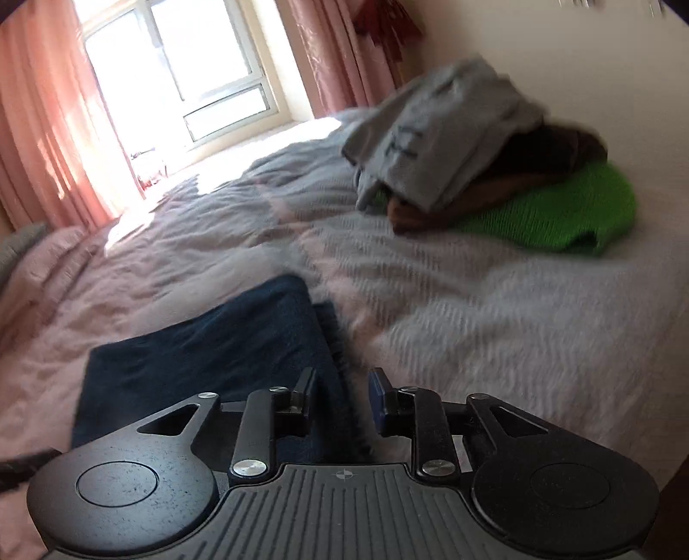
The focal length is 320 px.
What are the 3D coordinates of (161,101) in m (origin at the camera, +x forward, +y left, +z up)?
(1.812, 1.372, 1.485)

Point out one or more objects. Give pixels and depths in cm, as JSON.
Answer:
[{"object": "green knit", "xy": [560, 216], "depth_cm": 26.9}, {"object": "grey garment", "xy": [439, 142], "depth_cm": 32.6}]

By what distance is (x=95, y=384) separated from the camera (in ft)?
0.845

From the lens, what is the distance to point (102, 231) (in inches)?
42.71

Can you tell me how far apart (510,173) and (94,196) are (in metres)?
2.045

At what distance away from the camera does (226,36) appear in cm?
179.5

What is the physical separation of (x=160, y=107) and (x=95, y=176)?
861 mm

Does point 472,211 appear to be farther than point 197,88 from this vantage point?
No

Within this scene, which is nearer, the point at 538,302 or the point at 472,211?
the point at 538,302

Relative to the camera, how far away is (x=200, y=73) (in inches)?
74.17

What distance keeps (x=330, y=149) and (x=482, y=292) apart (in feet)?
2.274

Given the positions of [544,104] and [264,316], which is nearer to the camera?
[264,316]

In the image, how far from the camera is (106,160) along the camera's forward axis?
135.7 centimetres

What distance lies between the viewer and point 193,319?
0.279 m

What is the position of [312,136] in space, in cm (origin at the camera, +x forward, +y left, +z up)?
(98.4, 10.4, 54.3)

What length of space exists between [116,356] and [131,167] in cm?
173.9

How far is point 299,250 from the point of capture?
16.27 inches

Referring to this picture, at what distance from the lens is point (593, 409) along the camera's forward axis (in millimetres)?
130
